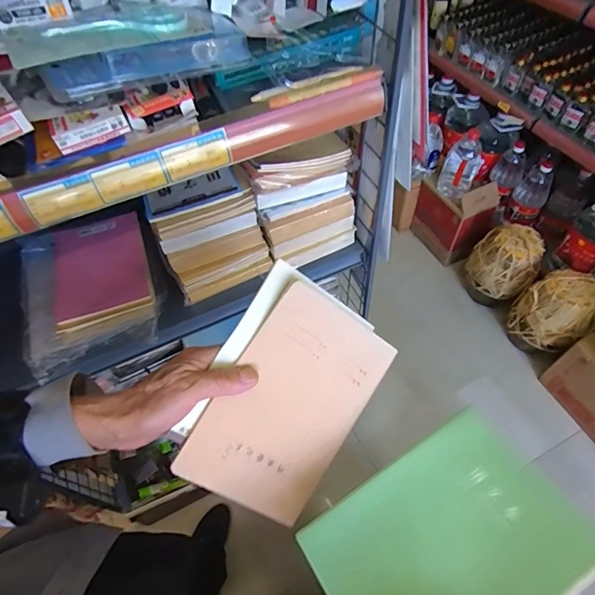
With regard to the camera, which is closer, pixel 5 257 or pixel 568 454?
pixel 5 257

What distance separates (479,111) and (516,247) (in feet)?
1.949

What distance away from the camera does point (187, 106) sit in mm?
406

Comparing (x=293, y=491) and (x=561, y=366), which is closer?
(x=293, y=491)

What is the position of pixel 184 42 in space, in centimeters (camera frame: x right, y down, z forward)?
(-10.9, -24.6, 39.1)

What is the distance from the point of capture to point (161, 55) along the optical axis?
0.387 meters

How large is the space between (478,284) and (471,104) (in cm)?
71.4

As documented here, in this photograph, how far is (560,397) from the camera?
1.368 metres

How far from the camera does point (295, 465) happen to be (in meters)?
0.396

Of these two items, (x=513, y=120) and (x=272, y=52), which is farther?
(x=513, y=120)

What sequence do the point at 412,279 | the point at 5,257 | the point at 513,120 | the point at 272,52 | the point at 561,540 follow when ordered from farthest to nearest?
1. the point at 412,279
2. the point at 513,120
3. the point at 5,257
4. the point at 272,52
5. the point at 561,540

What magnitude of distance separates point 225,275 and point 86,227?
0.926ft

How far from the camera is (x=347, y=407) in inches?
16.08

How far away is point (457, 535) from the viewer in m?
0.338

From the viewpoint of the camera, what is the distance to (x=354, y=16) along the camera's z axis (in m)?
0.473

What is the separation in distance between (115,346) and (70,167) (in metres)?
0.319

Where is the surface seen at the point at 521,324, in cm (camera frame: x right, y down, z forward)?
(76.3, 9.2, 138.2)

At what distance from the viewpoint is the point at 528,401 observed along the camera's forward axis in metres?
1.407

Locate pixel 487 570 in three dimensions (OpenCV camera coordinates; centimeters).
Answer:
(14.9, 21.4, 31.8)

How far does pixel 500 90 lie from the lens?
1.428 metres

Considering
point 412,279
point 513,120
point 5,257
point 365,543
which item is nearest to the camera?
point 365,543

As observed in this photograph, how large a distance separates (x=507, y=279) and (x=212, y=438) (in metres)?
1.348

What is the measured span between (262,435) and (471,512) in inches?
7.51
